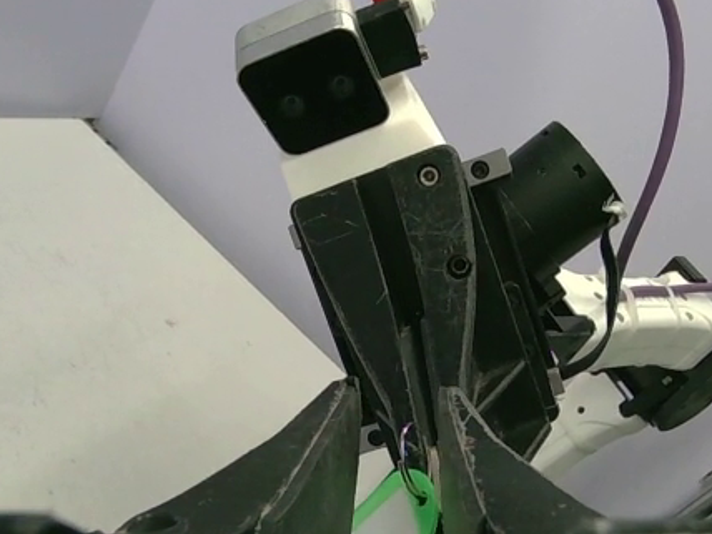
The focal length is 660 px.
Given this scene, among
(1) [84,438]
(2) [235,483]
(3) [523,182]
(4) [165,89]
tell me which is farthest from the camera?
(4) [165,89]

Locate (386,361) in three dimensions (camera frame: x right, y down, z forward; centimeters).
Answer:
(0.9, 2.7, 18.5)

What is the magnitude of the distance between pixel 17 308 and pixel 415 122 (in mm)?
594

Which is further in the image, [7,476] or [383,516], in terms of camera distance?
[7,476]

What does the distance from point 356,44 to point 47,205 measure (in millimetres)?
728

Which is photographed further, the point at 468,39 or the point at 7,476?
the point at 468,39

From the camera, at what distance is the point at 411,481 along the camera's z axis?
153 mm

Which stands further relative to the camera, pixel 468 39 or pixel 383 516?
pixel 468 39

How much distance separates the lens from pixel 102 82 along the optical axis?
1034mm

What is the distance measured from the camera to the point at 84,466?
0.594 metres

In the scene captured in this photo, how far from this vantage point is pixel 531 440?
0.204 m

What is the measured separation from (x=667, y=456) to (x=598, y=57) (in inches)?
19.52

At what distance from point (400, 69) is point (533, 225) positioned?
0.322 ft

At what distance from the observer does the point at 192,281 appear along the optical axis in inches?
34.86

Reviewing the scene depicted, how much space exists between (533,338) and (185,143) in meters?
0.898

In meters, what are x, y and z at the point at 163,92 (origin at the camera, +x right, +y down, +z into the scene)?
(-0.285, -0.259, 1.032)

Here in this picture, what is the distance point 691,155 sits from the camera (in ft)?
2.342

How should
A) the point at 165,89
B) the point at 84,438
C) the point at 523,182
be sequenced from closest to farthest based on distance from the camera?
the point at 523,182, the point at 84,438, the point at 165,89

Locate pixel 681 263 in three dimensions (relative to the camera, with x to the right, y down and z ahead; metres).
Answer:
(0.245, -0.003, 0.473)

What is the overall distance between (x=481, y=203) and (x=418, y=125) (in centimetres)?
3.5

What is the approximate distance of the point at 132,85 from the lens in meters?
1.057

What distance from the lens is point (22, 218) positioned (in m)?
0.795

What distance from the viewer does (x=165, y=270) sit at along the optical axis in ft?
2.862
